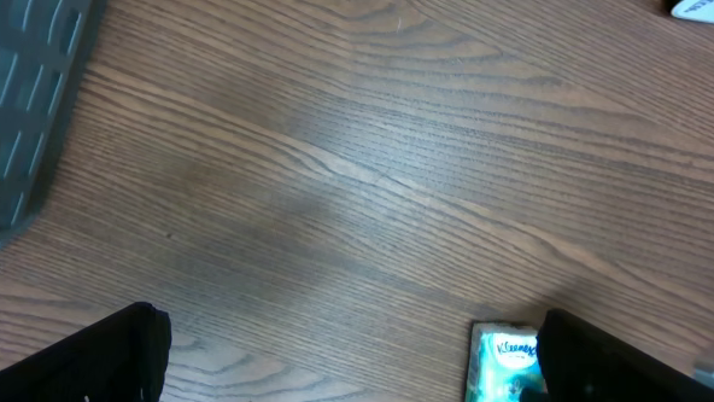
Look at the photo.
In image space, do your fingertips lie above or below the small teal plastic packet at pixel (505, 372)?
above
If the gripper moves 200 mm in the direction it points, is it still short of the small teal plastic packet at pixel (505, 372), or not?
no
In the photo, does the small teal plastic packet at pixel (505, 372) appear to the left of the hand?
no
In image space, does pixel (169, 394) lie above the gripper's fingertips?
no
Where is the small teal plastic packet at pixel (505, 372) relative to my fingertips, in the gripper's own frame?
right 116 mm, down 179 mm and forward 129 mm
